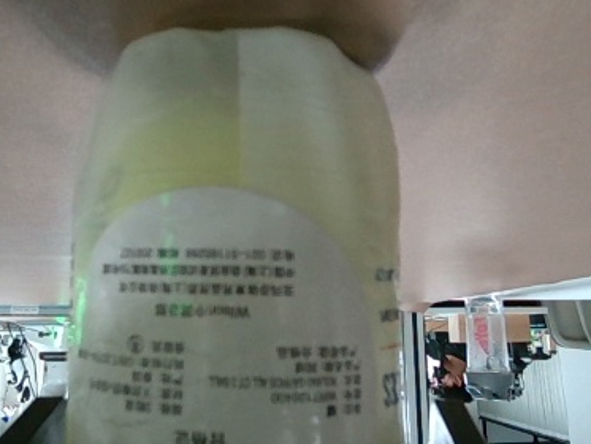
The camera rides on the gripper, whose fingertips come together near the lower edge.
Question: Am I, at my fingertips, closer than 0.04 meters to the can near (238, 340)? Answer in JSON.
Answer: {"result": false}

